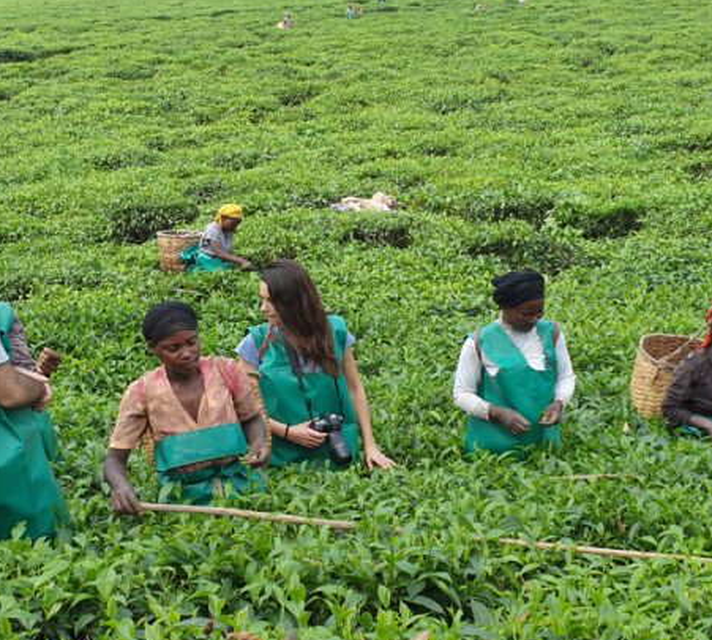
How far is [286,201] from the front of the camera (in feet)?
43.1

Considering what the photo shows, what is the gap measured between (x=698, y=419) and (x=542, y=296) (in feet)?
5.15

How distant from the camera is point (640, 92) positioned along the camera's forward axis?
20.2 m

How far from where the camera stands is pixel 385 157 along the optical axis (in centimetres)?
1598

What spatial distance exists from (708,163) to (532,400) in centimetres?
1014

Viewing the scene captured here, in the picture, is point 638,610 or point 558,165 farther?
point 558,165

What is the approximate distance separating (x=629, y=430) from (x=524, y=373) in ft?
4.35

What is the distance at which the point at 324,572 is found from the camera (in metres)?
3.80

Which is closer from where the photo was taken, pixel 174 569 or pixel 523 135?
pixel 174 569

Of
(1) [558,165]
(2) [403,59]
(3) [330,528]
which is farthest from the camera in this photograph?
(2) [403,59]

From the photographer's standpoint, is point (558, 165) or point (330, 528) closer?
point (330, 528)

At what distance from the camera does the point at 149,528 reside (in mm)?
4242

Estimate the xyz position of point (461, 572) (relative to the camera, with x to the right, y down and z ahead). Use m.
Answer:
(0.43, 1.02, 3.87)

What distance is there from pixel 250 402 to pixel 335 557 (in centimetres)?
105

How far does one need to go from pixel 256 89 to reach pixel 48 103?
189 inches

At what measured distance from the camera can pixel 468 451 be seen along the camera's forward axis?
18.7 ft

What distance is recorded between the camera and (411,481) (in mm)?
4954

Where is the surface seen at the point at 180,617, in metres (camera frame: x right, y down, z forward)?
(-0.64, 1.09, 3.52)

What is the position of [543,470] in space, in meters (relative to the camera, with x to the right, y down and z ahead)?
(1.04, 0.83, 5.28)

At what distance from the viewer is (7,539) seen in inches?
157

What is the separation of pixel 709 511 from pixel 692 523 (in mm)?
200

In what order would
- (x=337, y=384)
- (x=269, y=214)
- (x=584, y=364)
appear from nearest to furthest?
(x=337, y=384), (x=584, y=364), (x=269, y=214)

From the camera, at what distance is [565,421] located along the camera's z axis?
6272mm
